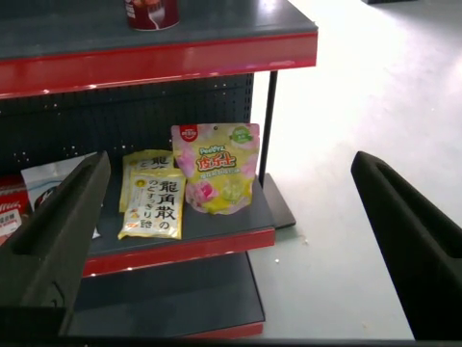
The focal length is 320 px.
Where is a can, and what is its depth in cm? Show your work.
Position in the image: (153, 18)
Endpoints: (127, 15), (178, 15)
Span in pixels = 178 - 127 = 51 px
Real span ≈ 6.1 cm
Distance from the camera = focal length · real span / span in pixels = 320 · 6.1 / 51 = 38.3 cm
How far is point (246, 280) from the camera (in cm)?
104.7
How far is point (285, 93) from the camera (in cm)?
201.6
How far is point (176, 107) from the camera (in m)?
0.79
